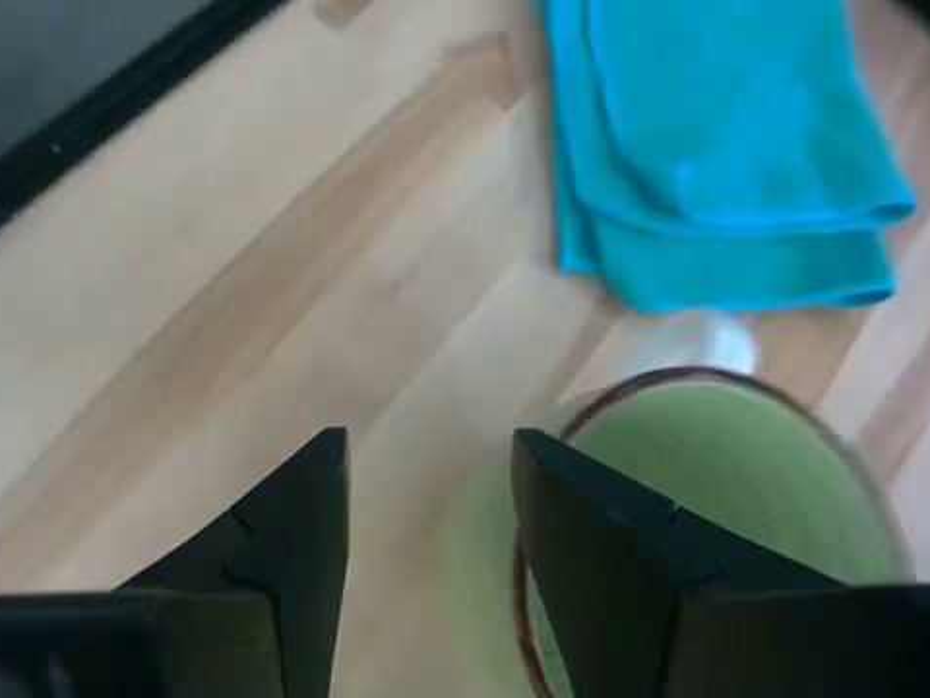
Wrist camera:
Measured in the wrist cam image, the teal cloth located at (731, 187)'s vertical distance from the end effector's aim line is 2.7 centimeters up.
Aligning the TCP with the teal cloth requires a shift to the right.
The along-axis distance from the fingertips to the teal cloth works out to 17.2 centimeters.
